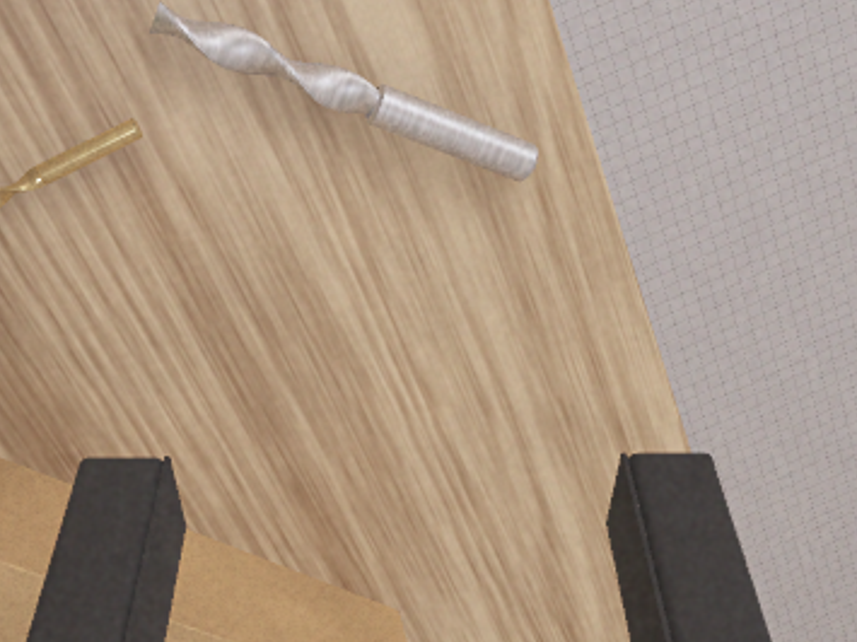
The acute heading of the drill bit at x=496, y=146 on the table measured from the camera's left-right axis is 24°.
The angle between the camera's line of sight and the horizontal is 63°.
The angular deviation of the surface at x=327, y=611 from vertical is 0°.
